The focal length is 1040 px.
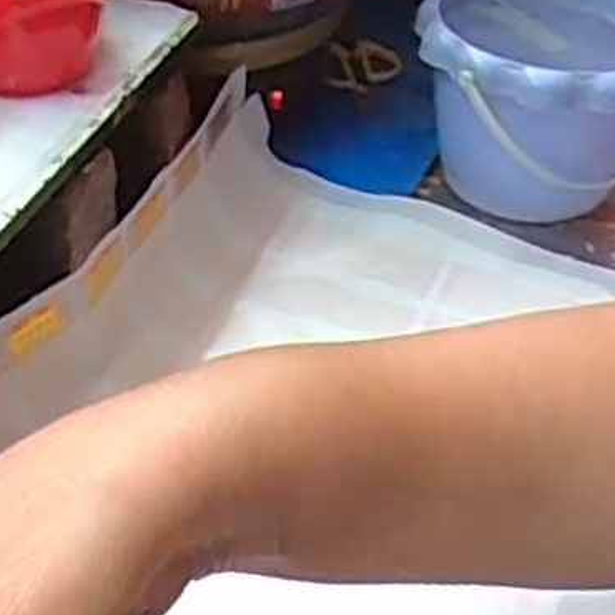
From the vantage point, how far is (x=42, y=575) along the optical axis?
7.83 inches

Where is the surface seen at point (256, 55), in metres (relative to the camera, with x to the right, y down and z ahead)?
(-0.032, -0.158, 0.651)

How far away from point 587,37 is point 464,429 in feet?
1.633

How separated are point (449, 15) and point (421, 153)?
92 mm

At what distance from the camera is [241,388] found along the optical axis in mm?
242

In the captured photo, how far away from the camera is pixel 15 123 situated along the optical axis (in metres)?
0.447

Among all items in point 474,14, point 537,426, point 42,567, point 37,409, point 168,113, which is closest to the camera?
point 42,567

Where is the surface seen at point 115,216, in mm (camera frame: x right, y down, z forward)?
(-91, -43, 489)

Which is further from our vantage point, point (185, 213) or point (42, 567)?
point (185, 213)

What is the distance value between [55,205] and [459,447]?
0.240 metres

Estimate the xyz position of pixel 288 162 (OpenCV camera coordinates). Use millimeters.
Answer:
(-13, -94, 671)

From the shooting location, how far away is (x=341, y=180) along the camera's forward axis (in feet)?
2.250

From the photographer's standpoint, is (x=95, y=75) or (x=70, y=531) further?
(x=95, y=75)

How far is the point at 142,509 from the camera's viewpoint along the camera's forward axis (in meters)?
0.212

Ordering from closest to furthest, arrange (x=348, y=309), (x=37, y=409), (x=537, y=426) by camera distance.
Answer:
1. (x=537, y=426)
2. (x=37, y=409)
3. (x=348, y=309)

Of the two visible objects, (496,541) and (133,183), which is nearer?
(496,541)

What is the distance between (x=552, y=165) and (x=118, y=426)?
1.532ft

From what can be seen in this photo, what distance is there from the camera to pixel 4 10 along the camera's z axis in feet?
1.464

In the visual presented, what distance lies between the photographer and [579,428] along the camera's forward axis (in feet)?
0.963

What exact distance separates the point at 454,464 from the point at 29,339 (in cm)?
25.4

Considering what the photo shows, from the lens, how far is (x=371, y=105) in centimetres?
77.7

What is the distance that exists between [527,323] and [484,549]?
6.8 cm

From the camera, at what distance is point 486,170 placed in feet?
2.335
